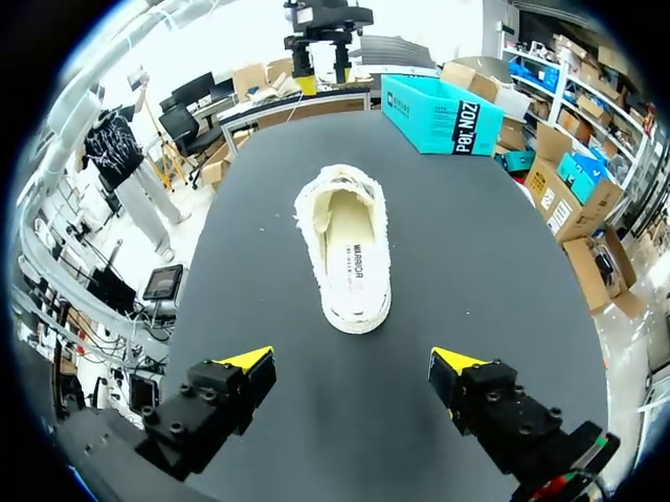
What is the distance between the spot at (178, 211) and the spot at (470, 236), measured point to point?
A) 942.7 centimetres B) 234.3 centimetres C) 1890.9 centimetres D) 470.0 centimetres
B
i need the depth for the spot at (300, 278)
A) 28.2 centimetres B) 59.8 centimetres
A
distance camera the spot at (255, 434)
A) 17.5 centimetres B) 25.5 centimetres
A
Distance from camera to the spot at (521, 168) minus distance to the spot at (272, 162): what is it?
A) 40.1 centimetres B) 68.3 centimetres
B
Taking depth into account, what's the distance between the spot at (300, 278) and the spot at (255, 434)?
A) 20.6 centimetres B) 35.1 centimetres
A
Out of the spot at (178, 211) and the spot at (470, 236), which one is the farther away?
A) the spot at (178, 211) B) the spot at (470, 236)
A
